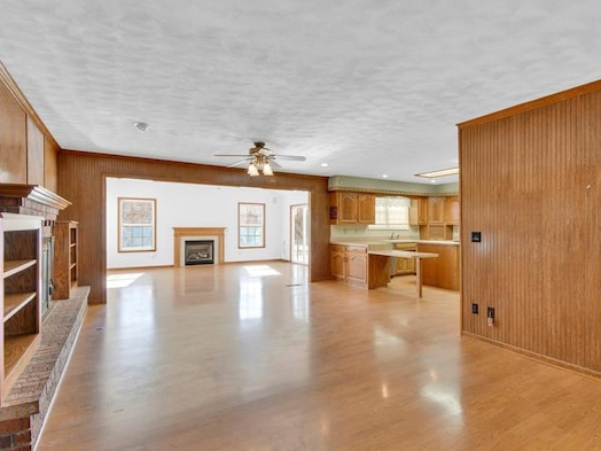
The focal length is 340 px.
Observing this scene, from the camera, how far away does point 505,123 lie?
3.35 m

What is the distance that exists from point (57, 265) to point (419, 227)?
8.03 meters

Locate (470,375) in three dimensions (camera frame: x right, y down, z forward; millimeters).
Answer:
(1457, 1282, 2784)

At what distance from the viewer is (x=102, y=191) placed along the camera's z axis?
578 centimetres

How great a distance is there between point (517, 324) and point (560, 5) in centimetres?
276

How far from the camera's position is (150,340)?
3.92 meters

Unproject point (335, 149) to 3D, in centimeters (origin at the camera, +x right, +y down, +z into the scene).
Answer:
(54, -113, 509)

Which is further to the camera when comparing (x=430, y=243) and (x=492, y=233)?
(x=430, y=243)

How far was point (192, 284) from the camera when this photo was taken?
25.0 feet

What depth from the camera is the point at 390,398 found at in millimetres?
2455

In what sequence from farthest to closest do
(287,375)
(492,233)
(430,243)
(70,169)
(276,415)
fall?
(430,243)
(70,169)
(492,233)
(287,375)
(276,415)

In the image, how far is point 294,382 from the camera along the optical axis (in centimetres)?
279

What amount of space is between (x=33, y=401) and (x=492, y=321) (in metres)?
3.84

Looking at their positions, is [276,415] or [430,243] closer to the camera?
[276,415]

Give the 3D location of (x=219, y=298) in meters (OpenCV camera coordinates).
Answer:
(-1.39, 1.29, 6.08)

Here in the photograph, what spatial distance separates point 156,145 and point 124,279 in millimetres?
4496

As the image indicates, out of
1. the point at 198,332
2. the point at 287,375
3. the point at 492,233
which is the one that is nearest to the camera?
the point at 287,375

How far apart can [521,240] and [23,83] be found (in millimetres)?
4627

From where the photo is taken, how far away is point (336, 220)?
779cm

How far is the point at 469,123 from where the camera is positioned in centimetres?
366

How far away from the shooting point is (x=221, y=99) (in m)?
3.21

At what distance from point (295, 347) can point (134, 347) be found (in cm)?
169

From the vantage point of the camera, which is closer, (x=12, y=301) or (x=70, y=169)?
(x=12, y=301)
